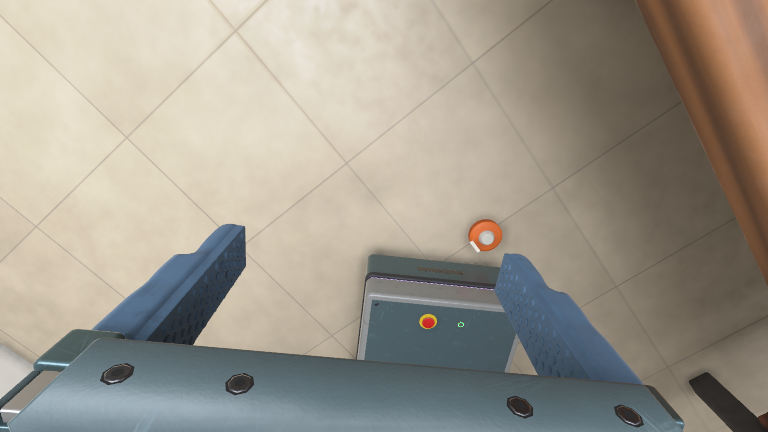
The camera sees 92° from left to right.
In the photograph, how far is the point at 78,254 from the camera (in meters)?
1.209

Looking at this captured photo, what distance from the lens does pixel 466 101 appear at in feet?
3.425

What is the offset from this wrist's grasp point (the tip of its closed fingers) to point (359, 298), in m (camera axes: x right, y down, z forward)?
(-0.080, 0.265, 1.117)

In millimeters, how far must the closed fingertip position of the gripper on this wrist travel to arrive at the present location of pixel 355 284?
1121

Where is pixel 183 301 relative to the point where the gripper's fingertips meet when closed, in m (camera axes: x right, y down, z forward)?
(-0.054, 0.006, -0.056)

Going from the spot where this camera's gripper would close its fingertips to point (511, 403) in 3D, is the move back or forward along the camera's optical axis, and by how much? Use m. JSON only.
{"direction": "back", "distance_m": 0.095}

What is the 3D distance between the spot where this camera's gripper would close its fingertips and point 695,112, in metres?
0.366

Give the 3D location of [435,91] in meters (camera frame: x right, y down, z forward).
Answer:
(0.143, -0.347, 1.033)

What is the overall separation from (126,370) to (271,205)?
1.131 metres

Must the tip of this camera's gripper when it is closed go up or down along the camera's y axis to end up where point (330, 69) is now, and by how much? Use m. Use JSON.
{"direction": "up", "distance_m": 0.418}

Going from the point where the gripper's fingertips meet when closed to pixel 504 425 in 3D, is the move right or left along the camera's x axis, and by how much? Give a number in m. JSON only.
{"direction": "right", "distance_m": 0.025}

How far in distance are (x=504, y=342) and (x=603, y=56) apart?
825 millimetres

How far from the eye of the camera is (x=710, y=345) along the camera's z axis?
1.369 metres

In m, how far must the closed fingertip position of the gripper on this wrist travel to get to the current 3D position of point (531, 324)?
0.067

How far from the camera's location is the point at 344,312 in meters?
1.301

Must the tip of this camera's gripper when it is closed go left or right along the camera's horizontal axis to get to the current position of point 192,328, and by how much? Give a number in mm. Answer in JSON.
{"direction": "left", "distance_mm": 54}

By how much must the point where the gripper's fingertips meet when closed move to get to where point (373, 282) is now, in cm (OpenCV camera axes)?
(-2.5, 16.4, 86.0)

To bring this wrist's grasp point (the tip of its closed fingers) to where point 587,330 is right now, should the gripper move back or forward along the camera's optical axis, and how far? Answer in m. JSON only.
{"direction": "back", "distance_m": 0.048}

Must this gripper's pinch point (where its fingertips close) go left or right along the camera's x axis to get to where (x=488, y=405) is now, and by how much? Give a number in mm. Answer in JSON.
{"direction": "right", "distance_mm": 23}

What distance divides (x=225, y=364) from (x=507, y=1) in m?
1.113
